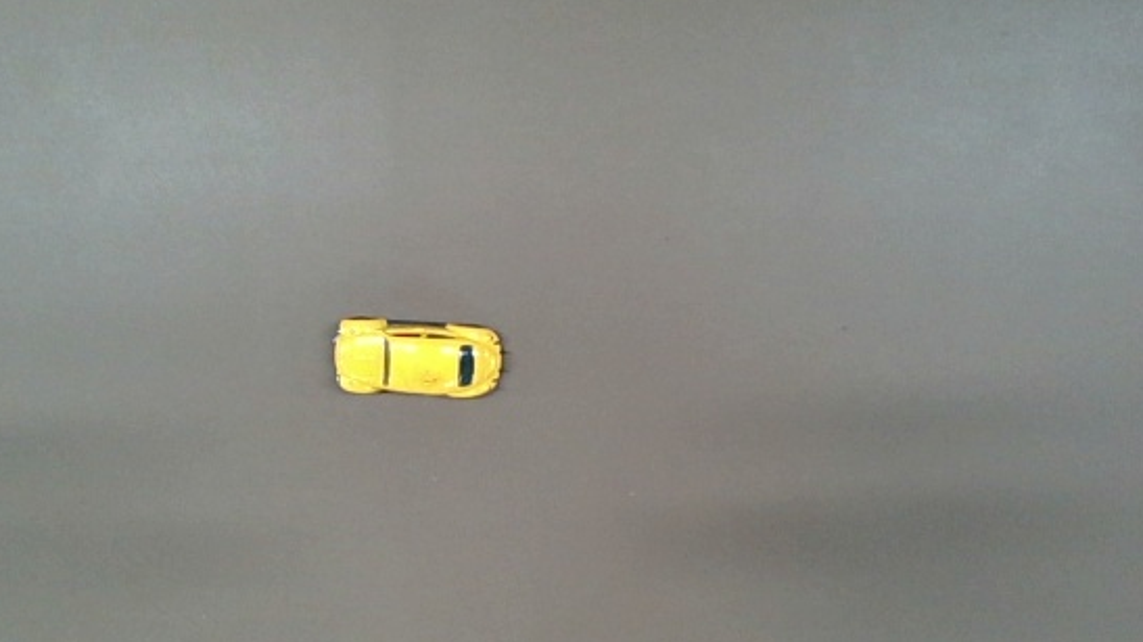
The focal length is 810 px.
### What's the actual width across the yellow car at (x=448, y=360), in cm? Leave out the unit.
4.3

